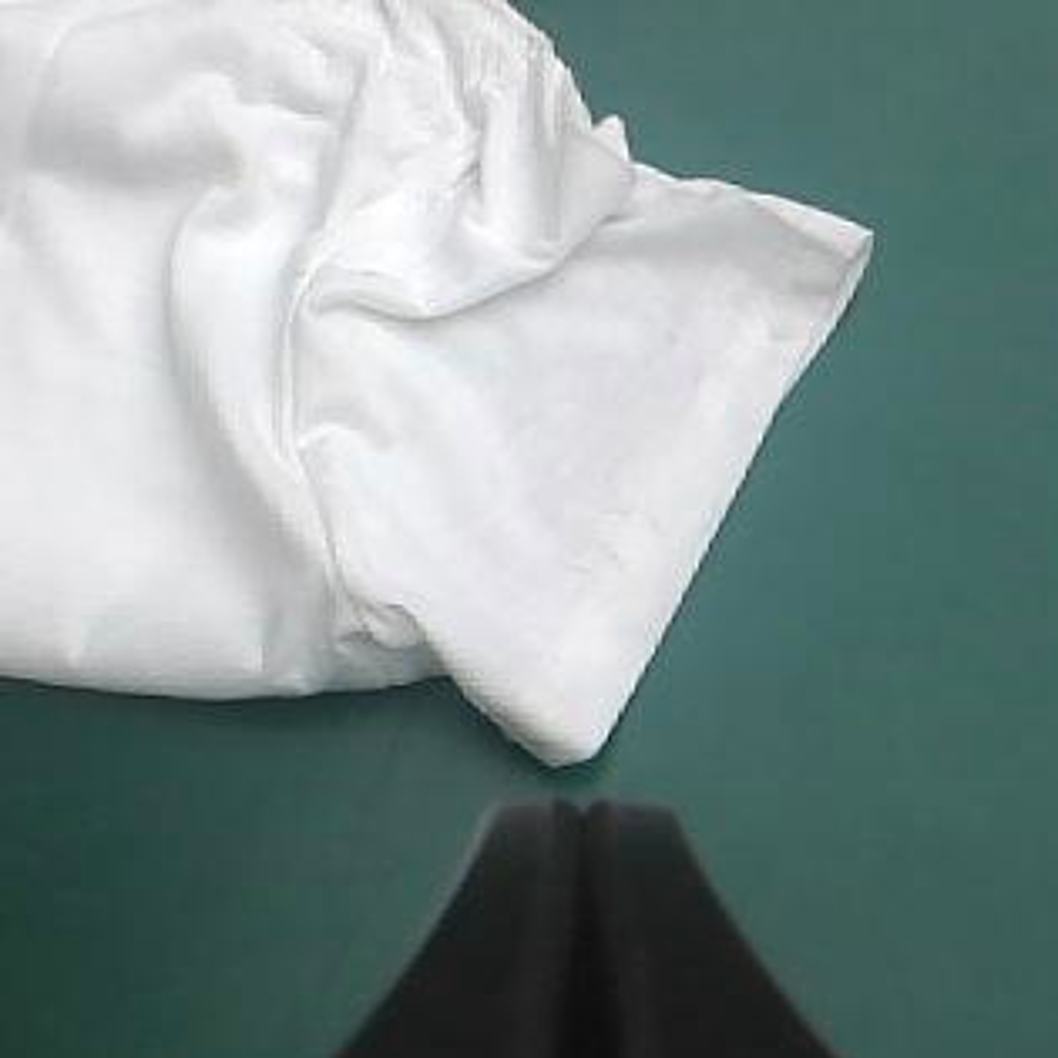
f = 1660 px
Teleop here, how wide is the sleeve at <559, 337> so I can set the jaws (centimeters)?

13 centimeters

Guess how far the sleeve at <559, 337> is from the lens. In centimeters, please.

47 centimeters

